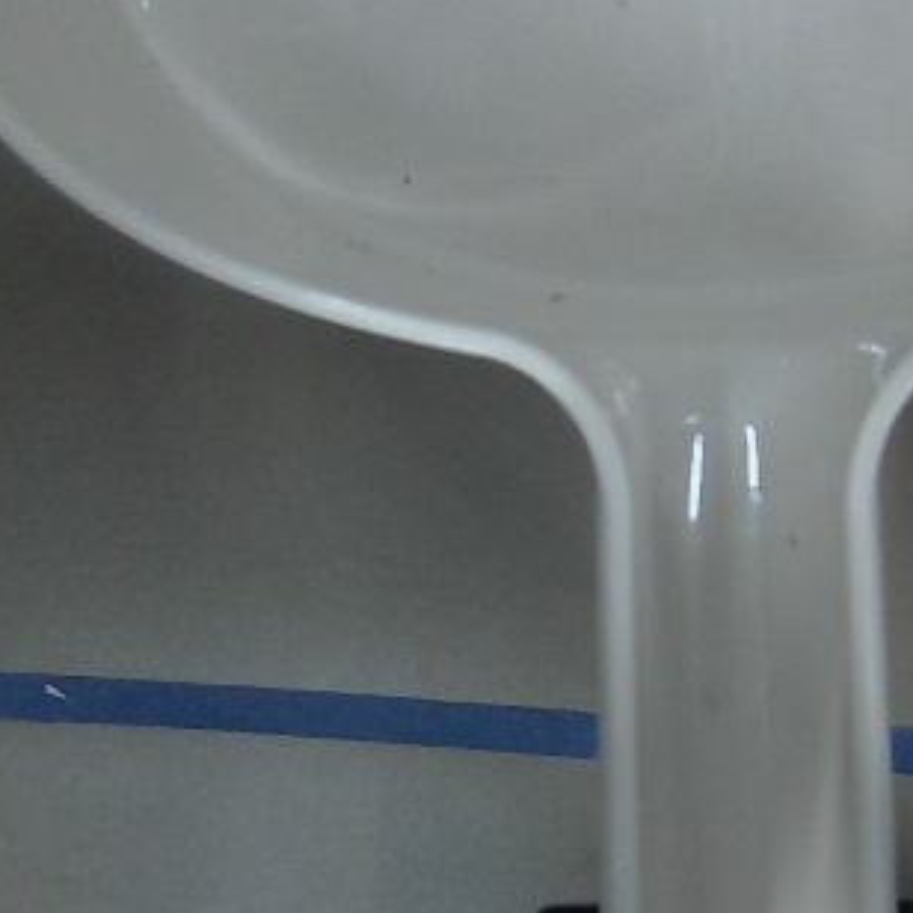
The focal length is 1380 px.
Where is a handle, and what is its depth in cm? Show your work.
Location: (748, 893)
Edge pixels: (608, 780), (886, 774)
Span in pixels = √((886 − 608)² + (780 − 774)²) = 278 px
Physical span ≈ 3.1 cm
Distance = focal length × physical span ÷ span in pixels = 1380 × 3.1 ÷ 278 = 15.4 cm
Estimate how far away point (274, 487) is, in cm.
26.3
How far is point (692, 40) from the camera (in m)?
0.223
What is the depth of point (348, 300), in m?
0.184
